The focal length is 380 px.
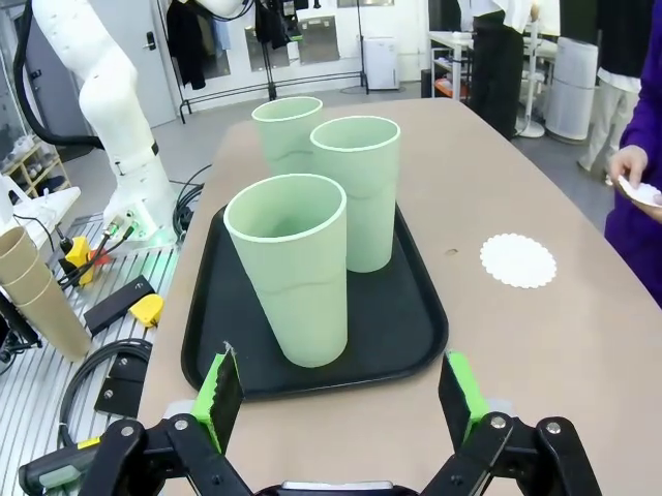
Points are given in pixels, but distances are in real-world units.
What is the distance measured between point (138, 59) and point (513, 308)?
13.731 ft

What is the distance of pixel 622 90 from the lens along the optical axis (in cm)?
165.6

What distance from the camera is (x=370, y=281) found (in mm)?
416

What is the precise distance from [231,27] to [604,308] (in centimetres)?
404.5

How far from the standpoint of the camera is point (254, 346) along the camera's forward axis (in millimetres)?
362

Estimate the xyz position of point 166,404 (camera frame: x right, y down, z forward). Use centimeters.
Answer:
(-16.4, 14.2, 31.8)

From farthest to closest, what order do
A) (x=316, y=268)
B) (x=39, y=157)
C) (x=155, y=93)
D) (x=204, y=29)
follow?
(x=155, y=93), (x=204, y=29), (x=39, y=157), (x=316, y=268)

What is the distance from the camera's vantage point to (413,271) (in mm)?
415

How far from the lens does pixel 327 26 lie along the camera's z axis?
3.384m

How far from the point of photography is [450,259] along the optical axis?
1.415 ft

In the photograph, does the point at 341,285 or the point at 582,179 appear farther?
the point at 582,179

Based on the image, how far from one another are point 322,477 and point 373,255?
0.237m

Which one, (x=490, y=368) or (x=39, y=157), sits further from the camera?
(x=39, y=157)

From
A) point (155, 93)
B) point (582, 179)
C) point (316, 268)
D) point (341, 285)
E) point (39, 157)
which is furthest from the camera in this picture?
point (155, 93)

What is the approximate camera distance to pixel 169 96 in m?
3.520

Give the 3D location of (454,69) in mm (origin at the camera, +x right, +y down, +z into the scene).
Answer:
(931, -1473, 2586)

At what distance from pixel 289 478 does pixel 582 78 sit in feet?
10.146

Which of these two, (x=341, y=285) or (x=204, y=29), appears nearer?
(x=341, y=285)

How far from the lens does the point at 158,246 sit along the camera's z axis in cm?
74.9

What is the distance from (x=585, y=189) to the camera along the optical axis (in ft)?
6.610

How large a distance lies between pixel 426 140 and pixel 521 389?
1.733ft

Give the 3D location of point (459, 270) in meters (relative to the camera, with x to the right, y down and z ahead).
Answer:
(0.143, 0.014, 0.416)

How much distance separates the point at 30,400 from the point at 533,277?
2.628ft
